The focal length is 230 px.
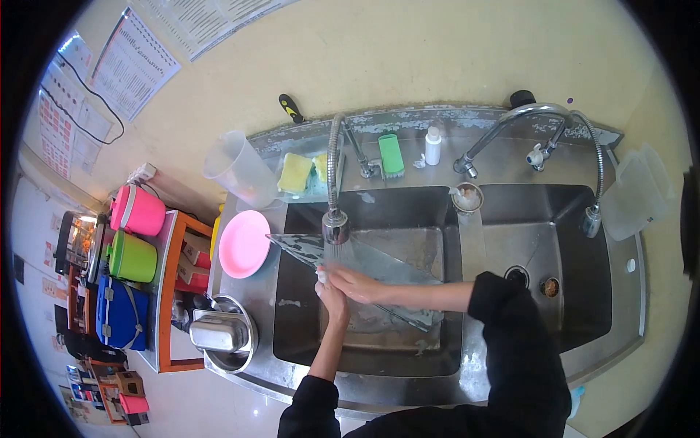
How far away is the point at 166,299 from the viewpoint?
711 mm

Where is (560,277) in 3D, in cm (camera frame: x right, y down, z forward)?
(79.2, 21.6, 57.9)

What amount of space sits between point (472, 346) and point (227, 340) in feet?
1.83

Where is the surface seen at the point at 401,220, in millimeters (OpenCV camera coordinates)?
(171, -6, 837)

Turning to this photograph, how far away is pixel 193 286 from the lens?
1.12m

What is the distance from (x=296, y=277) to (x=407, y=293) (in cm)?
42.3

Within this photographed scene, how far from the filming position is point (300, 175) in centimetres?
60.4

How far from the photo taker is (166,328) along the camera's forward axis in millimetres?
679

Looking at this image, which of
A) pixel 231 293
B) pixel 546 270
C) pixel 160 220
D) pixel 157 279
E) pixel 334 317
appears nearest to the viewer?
pixel 334 317

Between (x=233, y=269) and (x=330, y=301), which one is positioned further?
(x=233, y=269)

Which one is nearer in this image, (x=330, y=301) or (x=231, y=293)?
(x=330, y=301)

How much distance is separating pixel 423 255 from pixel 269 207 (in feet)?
1.82

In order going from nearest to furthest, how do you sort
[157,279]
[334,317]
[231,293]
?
[334,317]
[231,293]
[157,279]

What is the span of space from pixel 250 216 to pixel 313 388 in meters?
0.49

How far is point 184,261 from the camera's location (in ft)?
3.68

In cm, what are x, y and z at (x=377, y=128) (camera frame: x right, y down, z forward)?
(5.7, -25.4, 57.2)

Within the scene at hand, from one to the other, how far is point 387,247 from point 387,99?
0.52 meters

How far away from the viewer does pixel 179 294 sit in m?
1.47

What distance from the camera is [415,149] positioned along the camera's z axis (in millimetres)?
597

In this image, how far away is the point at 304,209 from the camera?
2.227 feet

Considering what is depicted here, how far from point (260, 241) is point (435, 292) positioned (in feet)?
1.52

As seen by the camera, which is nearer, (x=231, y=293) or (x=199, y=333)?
(x=199, y=333)

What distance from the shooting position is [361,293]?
0.37 meters
